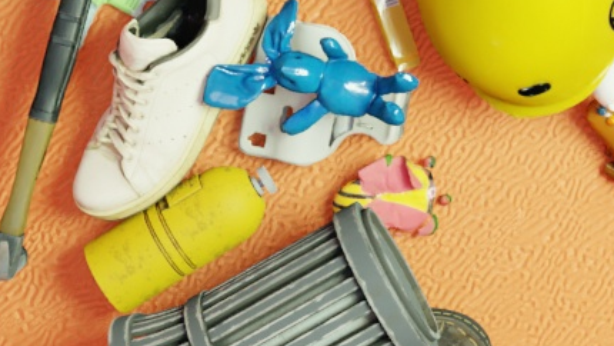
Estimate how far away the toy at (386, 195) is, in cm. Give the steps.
Edge pixels: (333, 199), (450, 198)
Actual span ≈ 10.3 cm
Span in pixels = sqrt((450 - 333)^2 + (199 - 198)^2) = 117 px
Focal length ≈ 1310 px
Depth = focal length * actual span / span in pixels = 1310 * 10.3 / 117 = 115.3 cm
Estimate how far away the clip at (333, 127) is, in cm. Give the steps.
Edge pixels: (240, 125), (403, 125)
Actual span ≈ 14.3 cm
Span in pixels = 403 - 240 = 163 px
Depth = focal length * actual span / span in pixels = 1310 * 14.3 / 163 = 114.9 cm
